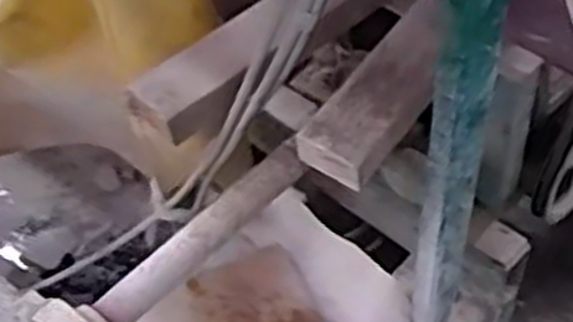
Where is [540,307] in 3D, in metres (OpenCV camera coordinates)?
(0.426, 0.247, 1.473)

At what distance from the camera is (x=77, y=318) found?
81.2 cm

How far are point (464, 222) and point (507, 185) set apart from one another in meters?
0.25

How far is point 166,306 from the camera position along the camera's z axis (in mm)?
1053

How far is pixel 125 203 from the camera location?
161.5 centimetres

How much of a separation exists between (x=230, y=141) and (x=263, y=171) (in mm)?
89

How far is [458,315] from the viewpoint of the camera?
1.08 meters

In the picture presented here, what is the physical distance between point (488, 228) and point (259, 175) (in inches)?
10.97

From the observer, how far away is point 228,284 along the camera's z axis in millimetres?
1065

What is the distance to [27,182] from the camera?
1639 millimetres

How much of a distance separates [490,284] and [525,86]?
0.847ft

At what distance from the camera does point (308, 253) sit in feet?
3.65

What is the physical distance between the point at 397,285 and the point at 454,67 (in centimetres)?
51.0

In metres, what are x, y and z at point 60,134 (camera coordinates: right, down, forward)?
(-0.329, -0.038, 1.395)

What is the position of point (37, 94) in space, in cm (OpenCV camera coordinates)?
(-34.3, -9.1, 133.1)

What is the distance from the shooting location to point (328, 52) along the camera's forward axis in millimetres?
1060

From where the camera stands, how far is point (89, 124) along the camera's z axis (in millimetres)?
1391
